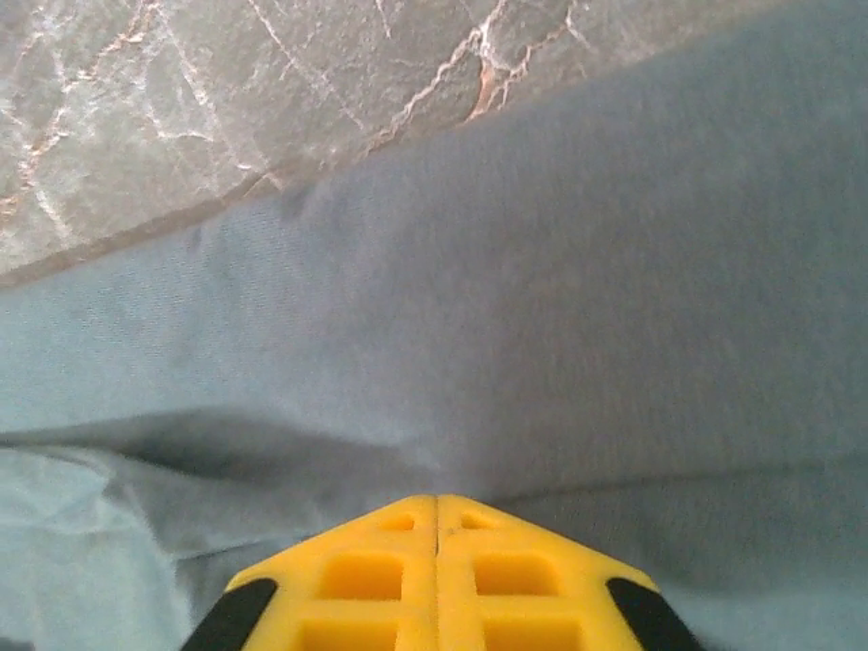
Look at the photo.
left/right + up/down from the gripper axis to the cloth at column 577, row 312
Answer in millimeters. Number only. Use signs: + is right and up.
25, 31
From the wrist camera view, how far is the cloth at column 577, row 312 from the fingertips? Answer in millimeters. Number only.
45
